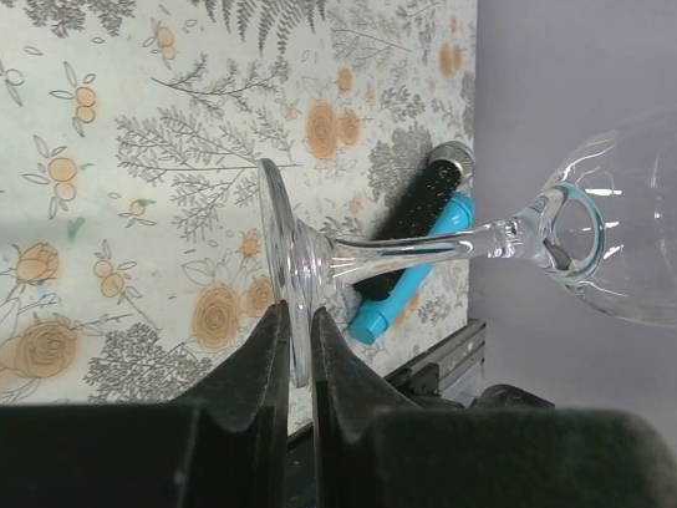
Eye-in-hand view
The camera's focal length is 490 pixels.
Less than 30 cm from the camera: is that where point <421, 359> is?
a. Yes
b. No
b
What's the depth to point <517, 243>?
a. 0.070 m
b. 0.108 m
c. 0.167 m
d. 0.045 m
c
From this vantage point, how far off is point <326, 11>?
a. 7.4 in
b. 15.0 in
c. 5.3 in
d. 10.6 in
b
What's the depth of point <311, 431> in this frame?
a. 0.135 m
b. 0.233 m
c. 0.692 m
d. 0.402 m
d
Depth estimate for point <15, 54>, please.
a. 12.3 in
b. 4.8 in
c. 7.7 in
c
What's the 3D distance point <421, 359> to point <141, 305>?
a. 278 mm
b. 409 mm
b
